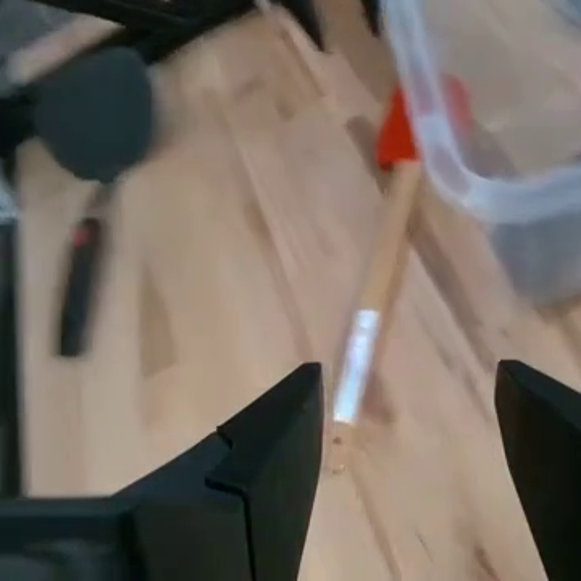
1. How far must you still advance to be level with the black handle at (87,239), in centimeters? Tell me briefly.
Approx. 32.3 centimetres.
2. In which direction and by how much should the end effector translate sideways to align with the black handle at (87,239), in centimeters? Tell me briefly.
About 24.4 centimetres left, I think.
